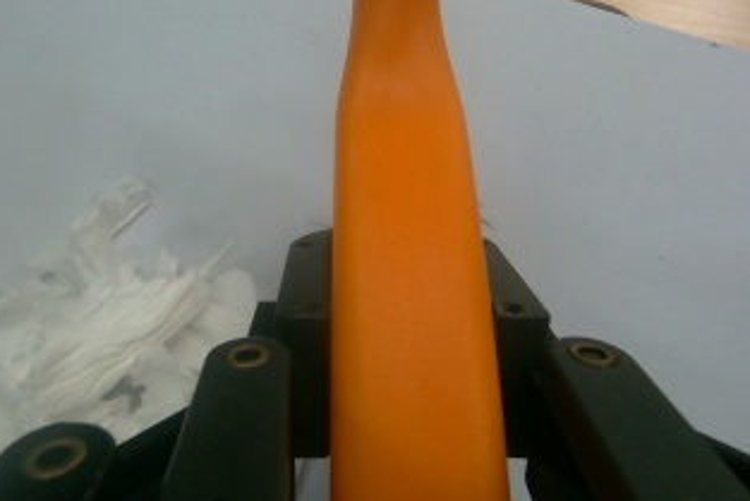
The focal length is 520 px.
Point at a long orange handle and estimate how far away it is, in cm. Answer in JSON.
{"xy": [418, 432], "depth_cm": 6.6}
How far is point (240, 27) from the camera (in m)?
0.238
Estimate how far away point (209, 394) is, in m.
0.064
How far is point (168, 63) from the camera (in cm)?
22.5
